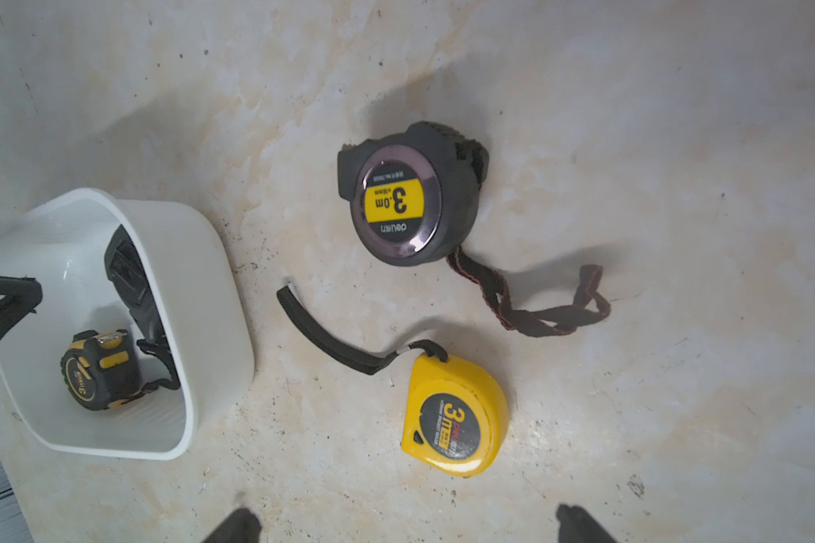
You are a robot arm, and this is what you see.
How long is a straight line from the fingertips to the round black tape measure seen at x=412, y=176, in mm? It measures 124 mm.
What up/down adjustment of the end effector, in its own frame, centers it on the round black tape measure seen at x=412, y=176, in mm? Go 53 mm up.
